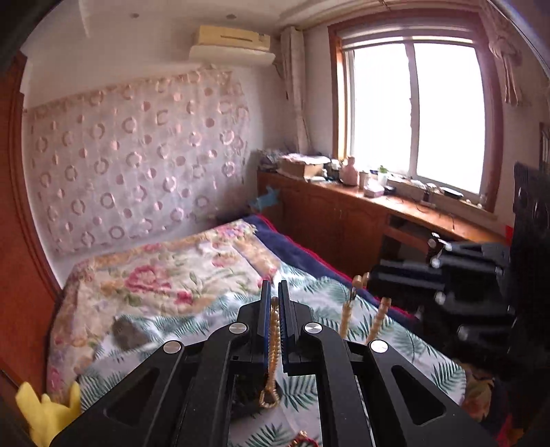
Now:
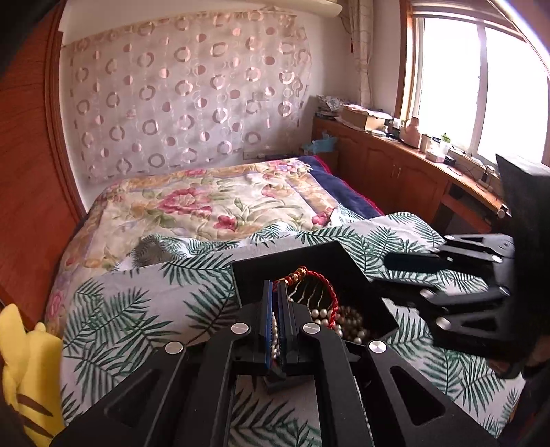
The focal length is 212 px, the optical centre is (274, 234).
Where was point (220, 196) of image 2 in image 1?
[176, 271]
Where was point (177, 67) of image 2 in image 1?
[126, 138]
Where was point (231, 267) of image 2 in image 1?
hidden
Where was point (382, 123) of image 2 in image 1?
[320, 168]
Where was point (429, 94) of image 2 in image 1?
[363, 127]
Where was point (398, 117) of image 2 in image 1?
[336, 158]
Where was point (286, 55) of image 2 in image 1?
[224, 115]
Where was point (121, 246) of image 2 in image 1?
[100, 326]
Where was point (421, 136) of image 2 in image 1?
[359, 173]
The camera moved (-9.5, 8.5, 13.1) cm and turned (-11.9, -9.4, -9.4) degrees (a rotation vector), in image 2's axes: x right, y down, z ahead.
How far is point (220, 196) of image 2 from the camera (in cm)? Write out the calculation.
Same point in image 1: (176, 271)
Lens distortion: too large to triangulate
Depth by eye ≈ 102.3 cm
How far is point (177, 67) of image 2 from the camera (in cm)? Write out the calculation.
Same point in image 1: (126, 138)
Lens distortion: too large to triangulate
Depth by eye ≈ 122.7 cm
